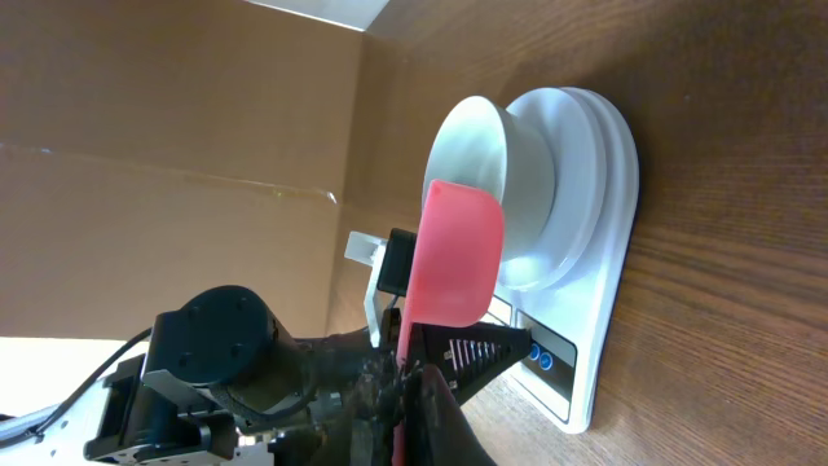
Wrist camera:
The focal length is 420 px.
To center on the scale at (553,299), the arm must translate right.
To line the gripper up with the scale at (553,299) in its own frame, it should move 9.4 cm right and 8.5 cm down.
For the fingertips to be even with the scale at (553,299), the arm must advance 16.4 cm.
